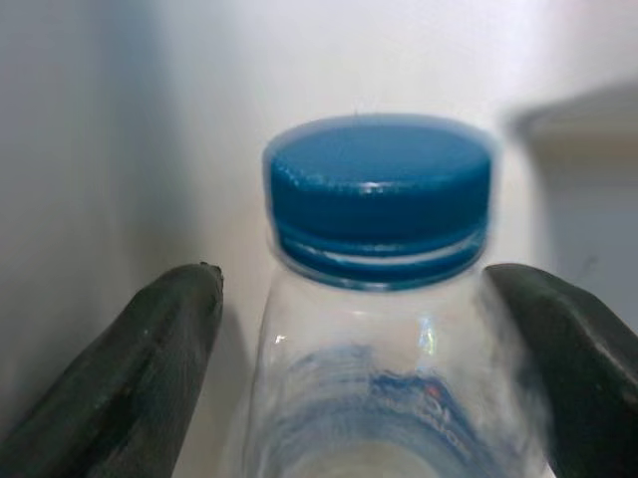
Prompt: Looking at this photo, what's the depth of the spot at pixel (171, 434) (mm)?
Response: 72 millimeters.

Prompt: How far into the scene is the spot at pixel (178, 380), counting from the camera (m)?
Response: 0.073 meters.

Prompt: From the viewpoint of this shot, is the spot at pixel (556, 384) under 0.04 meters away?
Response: No.

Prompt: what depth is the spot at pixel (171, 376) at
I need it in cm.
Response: 7.1 centimeters.

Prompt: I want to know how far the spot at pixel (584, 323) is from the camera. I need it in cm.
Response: 6.5 centimeters.

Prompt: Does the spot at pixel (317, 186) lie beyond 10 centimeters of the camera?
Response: No.

